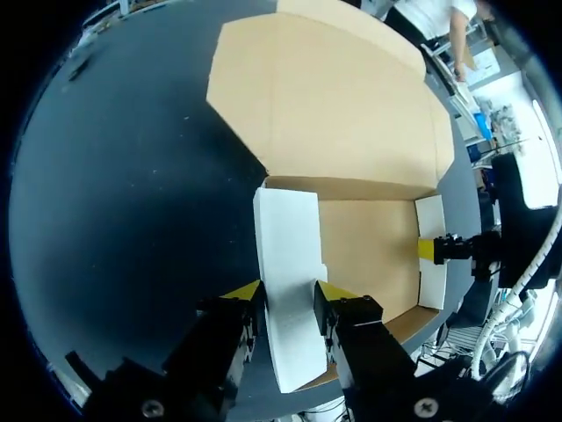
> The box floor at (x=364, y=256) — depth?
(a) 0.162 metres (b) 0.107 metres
a
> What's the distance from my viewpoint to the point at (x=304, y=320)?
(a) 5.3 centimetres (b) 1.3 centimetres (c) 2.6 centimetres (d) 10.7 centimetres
d
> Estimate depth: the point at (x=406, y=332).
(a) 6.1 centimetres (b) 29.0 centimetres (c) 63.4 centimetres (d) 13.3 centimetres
d
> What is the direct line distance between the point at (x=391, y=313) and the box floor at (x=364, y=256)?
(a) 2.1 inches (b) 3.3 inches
b
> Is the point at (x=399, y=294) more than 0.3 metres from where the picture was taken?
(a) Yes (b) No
b
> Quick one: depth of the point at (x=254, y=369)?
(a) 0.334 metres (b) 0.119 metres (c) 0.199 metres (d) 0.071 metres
b
